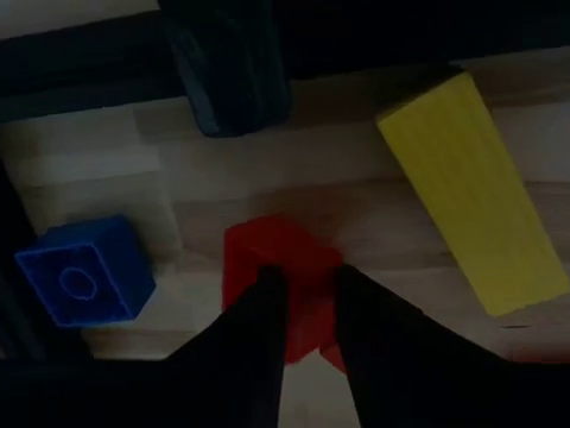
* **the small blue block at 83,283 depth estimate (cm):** 12.9
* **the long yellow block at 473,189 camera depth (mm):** 100
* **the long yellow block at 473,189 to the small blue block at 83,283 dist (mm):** 124
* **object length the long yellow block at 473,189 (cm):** 7.4
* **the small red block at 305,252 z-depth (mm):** 120
